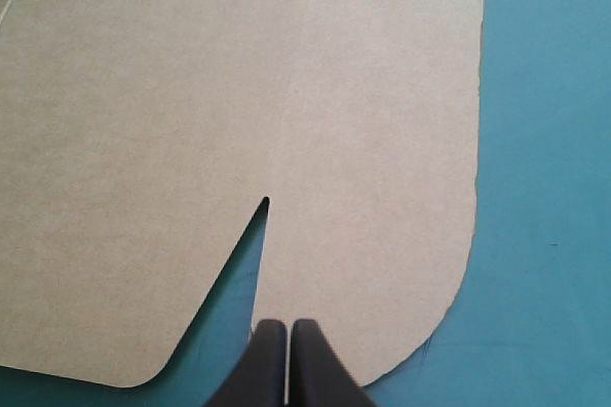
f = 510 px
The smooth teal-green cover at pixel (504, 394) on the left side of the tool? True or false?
false
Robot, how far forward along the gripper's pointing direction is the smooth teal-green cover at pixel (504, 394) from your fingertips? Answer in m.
about 0.069m
